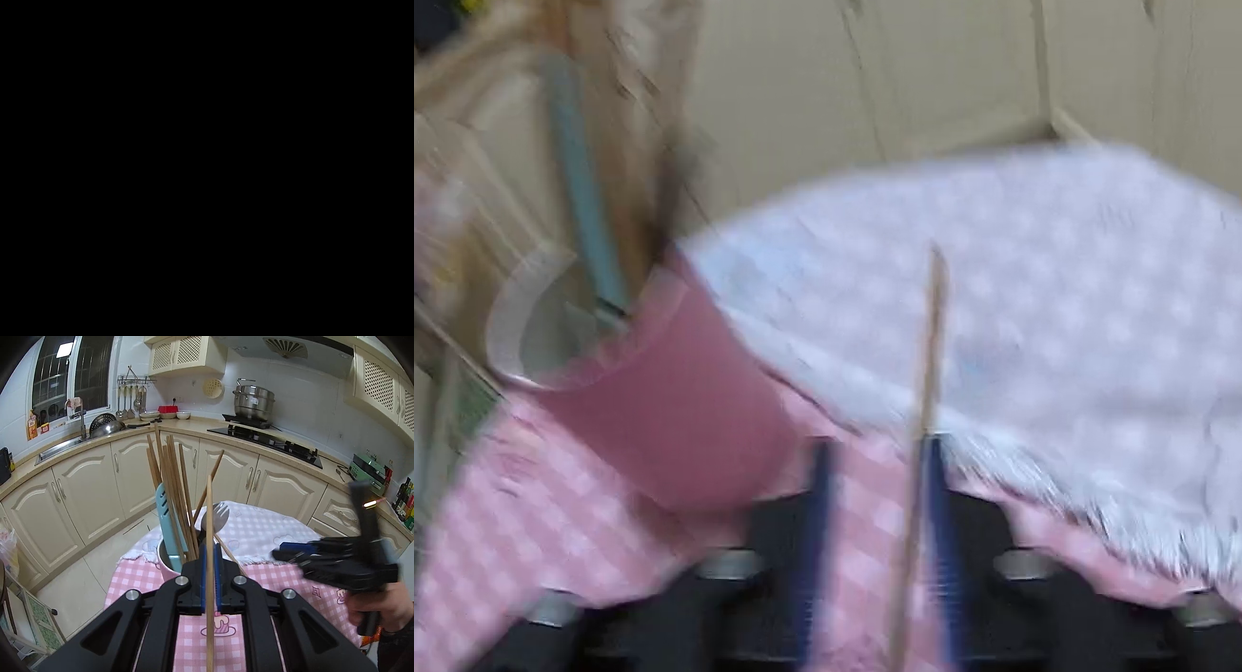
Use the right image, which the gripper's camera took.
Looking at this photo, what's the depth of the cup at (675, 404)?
0.198 m
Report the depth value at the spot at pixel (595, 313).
0.217 m
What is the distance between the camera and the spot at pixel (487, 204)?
1.095 m
